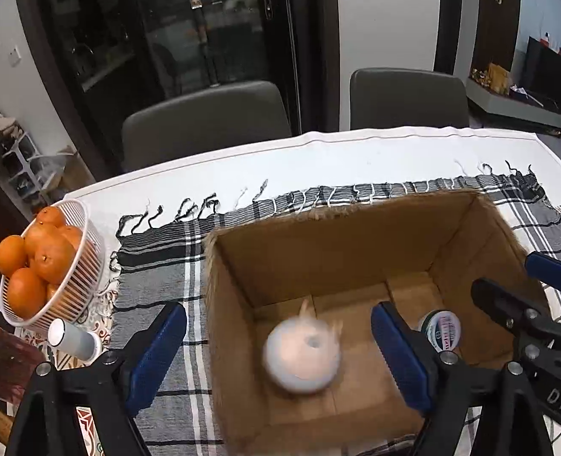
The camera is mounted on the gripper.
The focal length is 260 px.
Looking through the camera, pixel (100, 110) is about 133.2 centimetres away.
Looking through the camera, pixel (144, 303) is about 31.1 centimetres away.
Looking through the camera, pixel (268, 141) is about 51.2 centimetres away.
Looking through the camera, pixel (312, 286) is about 26.5 centimetres away.
